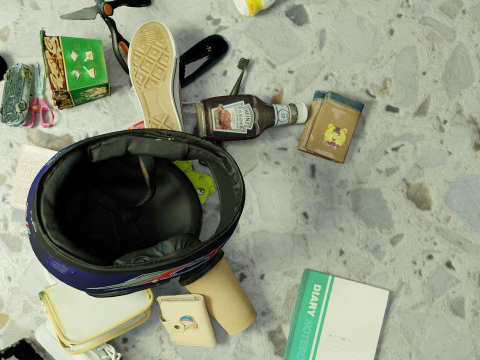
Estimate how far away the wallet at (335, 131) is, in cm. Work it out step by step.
Edges: (341, 94), (320, 157)
Physical size parallel to the image plane ~ 11.8 cm
Size in the image = sqrt((341 - 320)**2 + (157 - 94)**2) = 66 px
Focal length ~ 460 px
Depth = focal length * physical size / size in the image = 460 * 11.8 / 66 = 82.2 cm
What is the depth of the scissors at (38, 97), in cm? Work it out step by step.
Edges: (38, 63), (26, 128)
Physical size parallel to the image plane ~ 12.4 cm
Size in the image = sqrt((38 - 26)**2 + (128 - 63)**2) = 66 px
Depth = focal length * physical size / size in the image = 460 * 12.4 / 66 = 86.4 cm
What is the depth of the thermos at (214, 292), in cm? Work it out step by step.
Edges: (202, 269), (243, 331)
Physical size parallel to the image plane ~ 12.7 cm
Size in the image = sqrt((243 - 202)**2 + (331 - 269)**2) = 74 px
Depth = focal length * physical size / size in the image = 460 * 12.7 / 74 = 78.9 cm
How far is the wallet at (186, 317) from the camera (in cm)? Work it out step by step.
Edges: (157, 297), (215, 345)
Physical size parallel to the image plane ~ 12.7 cm
Size in the image = sqrt((215 - 157)**2 + (345 - 297)**2) = 75 px
Depth = focal length * physical size / size in the image = 460 * 12.7 / 75 = 77.9 cm
